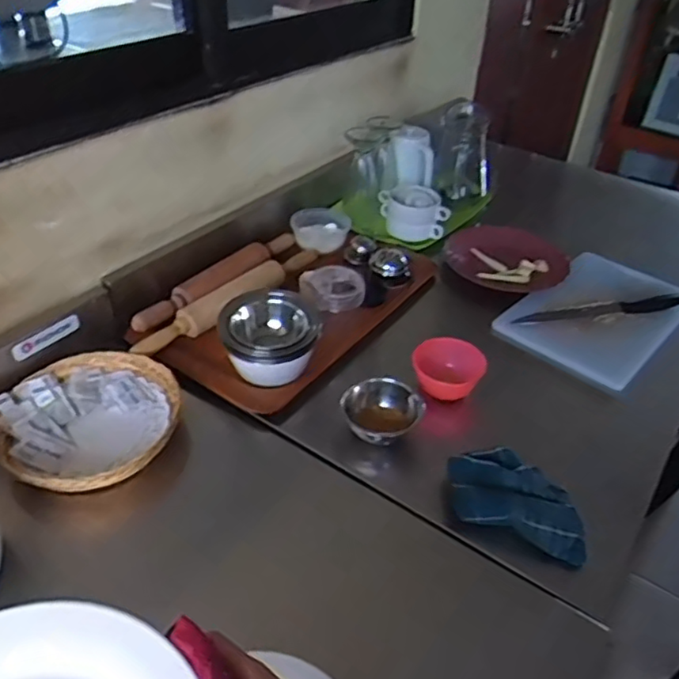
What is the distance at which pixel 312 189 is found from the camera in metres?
1.262

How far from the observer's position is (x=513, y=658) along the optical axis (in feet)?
4.535

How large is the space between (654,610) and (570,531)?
125.7 cm

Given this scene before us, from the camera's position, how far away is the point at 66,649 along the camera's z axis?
37.9 cm

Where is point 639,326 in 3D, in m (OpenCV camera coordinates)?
(0.542, -0.024, 1.107)

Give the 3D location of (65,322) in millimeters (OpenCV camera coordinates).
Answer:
(-383, -24, 858)

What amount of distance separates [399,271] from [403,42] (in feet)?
2.197

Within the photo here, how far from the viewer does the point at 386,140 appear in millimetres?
1236

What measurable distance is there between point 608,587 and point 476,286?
1082 mm

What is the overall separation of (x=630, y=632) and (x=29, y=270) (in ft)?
5.572

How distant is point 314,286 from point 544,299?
46.9 centimetres

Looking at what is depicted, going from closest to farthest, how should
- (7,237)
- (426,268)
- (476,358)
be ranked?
(7,237) < (476,358) < (426,268)

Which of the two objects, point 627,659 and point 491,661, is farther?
point 627,659

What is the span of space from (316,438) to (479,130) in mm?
787

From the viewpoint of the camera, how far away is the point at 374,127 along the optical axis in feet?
4.136

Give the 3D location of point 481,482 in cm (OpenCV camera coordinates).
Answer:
(17.1, 17.2, 73.9)

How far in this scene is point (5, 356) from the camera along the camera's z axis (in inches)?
32.40

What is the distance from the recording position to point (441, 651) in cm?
136.2

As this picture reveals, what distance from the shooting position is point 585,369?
99.3cm

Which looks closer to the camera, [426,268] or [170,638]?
[170,638]

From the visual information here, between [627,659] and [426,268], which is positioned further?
[627,659]

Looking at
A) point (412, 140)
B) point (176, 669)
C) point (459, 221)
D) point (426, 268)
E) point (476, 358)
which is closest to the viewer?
point (176, 669)

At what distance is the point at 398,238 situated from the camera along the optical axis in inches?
48.53
